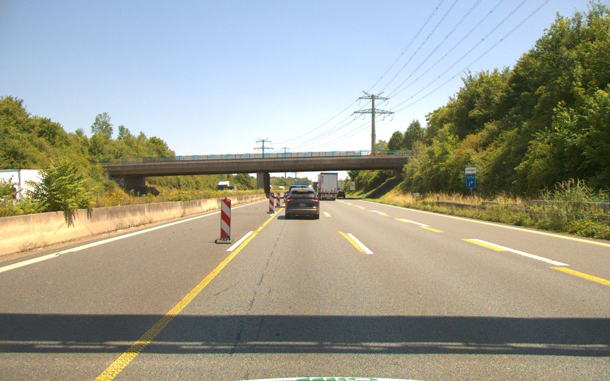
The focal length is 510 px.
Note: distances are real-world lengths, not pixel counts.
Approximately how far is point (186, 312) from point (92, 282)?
268cm

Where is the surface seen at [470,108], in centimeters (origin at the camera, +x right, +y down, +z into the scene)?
(1930, -914, 6187)

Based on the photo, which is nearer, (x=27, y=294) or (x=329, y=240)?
(x=27, y=294)

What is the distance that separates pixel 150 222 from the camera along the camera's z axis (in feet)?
70.6

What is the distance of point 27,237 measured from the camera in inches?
478

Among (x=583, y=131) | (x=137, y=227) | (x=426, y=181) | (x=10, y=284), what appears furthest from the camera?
(x=426, y=181)

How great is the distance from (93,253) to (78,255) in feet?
1.33

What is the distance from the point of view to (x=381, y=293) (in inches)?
300

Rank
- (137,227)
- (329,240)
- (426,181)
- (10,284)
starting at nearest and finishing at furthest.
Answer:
(10,284) → (329,240) → (137,227) → (426,181)

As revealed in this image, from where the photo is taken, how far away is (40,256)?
1123 centimetres

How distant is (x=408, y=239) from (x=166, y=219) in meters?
12.6

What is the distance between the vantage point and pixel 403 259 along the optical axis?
11396mm

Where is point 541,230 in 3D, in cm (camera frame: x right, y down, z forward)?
(924, 163, 2050)

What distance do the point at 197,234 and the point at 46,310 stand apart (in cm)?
1063

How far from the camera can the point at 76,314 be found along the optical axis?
6.18m

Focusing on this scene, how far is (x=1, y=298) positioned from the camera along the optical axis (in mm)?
6958

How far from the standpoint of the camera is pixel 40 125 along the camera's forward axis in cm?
7467

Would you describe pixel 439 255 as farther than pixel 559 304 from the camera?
Yes

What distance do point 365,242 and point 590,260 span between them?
229 inches

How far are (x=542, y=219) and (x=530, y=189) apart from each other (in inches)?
388

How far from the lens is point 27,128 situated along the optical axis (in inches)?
2728

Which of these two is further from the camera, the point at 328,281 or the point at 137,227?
the point at 137,227

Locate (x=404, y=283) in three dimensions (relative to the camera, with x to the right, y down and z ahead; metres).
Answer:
(1.57, 1.52, 8.50)
